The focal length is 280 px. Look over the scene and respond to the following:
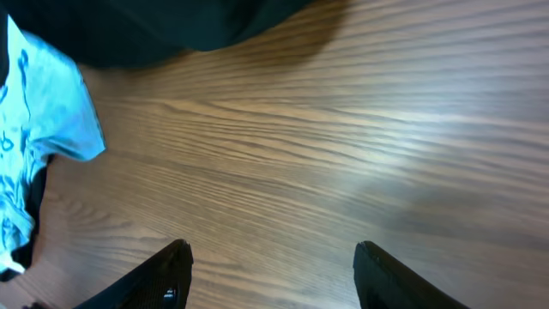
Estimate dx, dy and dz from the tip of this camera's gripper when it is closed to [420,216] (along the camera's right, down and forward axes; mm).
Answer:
(112, 13, 113)

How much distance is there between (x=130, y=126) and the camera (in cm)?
36.8

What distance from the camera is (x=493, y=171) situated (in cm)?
18.7

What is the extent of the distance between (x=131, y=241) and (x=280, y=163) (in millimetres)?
246

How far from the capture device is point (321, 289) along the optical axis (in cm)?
24.5

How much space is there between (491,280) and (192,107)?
30.4cm

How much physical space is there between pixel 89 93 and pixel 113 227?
20.3 centimetres

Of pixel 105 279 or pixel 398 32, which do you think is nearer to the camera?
pixel 398 32

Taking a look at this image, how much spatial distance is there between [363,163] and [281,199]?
82mm

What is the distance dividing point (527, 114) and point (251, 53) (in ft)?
0.73

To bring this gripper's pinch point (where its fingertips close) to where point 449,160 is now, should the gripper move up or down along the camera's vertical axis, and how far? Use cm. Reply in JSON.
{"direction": "up", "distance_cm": 3.0}

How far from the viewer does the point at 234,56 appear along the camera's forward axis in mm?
288

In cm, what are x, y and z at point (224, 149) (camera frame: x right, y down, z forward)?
(-5.0, -0.4, 29.4)

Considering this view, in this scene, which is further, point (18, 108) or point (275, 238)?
point (18, 108)

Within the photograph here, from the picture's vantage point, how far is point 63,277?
0.45 meters

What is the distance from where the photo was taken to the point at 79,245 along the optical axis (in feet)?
1.41

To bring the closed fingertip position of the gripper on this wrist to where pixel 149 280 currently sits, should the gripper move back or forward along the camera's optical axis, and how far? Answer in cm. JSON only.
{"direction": "back", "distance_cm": 2.9}

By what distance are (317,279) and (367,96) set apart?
163mm

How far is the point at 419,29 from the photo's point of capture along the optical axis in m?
0.21

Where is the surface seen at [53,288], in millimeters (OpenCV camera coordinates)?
(-370, 229, 466)

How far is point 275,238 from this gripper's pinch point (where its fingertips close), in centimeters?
17.7

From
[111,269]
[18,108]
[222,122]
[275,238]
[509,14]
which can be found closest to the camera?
[509,14]

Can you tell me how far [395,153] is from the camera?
0.709ft

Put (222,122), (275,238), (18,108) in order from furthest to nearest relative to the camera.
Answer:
(18,108) → (222,122) → (275,238)

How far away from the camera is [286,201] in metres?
0.26

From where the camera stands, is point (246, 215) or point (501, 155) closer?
point (501, 155)

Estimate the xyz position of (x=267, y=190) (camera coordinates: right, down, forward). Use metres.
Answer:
(-0.005, 0.037, 0.270)
